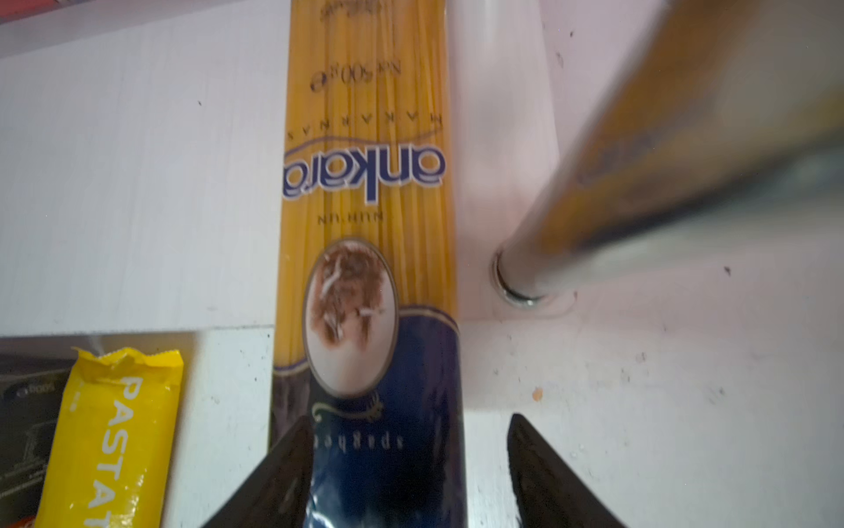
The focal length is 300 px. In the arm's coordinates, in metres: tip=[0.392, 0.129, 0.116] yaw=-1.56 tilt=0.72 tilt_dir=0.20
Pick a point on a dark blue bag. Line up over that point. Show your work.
Dark blue bag: at (369, 183)
Spot straight below the gripper: (415, 422)
Gap right in the picture: about -0.019 m
Gap up in the picture: about 0.087 m
Picture right, in the arm's axes = (cos(yaw), sin(yaw)) = (cos(-1.56), sin(-1.56)) = (0.011, -1.000)
Picture up, in the arm's axes = (-sin(yaw), cos(yaw)) = (1.000, 0.011)
Move = gap right * picture right + gap up * picture up = -0.019 * (0.011, -1.000) + 0.087 * (1.000, 0.011) = (0.087, 0.020) m
Goal = tip + move = (0.392, 0.129) + (0.087, 0.020) = (0.479, 0.149) m
Distance to move = sqrt(0.087^2 + 0.020^2) = 0.089 m
Lined up already (within 0.02 m)? 0.089 >= 0.02, so no
